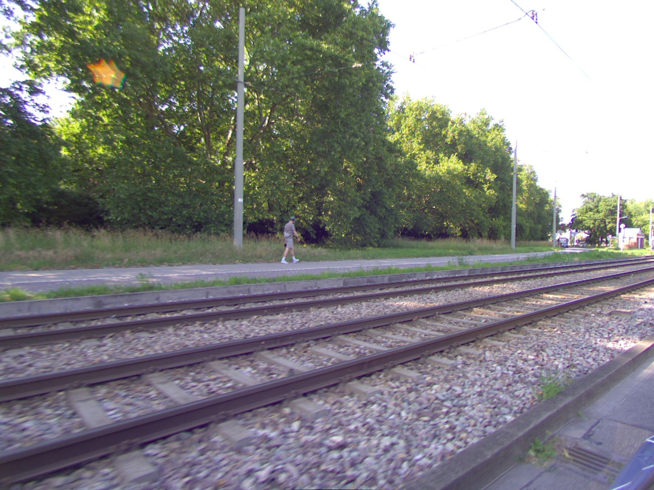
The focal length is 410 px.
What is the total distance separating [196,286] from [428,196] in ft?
161

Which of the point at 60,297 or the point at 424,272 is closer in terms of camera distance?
the point at 60,297

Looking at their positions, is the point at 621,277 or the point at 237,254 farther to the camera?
the point at 621,277

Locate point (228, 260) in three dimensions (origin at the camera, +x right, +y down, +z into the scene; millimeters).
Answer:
(-3489, 537, 14484)

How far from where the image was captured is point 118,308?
22.1 ft

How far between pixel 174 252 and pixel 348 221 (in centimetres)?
1406

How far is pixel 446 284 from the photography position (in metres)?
12.4

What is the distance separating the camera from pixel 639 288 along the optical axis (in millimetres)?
12102

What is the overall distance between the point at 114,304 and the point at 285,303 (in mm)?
3137

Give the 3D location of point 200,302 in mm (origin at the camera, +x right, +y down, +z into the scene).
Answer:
(-2367, 1036, 7674)

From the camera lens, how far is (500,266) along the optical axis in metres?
17.7

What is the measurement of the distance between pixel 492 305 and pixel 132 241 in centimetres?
1166

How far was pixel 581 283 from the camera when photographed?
13.1 meters

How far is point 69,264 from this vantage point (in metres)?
11.3

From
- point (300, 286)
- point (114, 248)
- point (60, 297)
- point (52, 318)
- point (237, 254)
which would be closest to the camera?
point (52, 318)

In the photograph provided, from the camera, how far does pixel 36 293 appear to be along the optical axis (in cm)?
693

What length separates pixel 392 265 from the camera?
1621 centimetres

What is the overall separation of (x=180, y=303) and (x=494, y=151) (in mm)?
57924

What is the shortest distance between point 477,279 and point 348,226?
13149 mm

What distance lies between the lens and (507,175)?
63.0m

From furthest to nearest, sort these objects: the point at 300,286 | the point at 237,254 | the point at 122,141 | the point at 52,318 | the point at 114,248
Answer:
the point at 122,141 > the point at 237,254 > the point at 114,248 > the point at 300,286 > the point at 52,318

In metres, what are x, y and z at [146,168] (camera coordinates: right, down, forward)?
(-9.24, -3.77, 20.86)

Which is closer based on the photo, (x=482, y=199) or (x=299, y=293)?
(x=299, y=293)
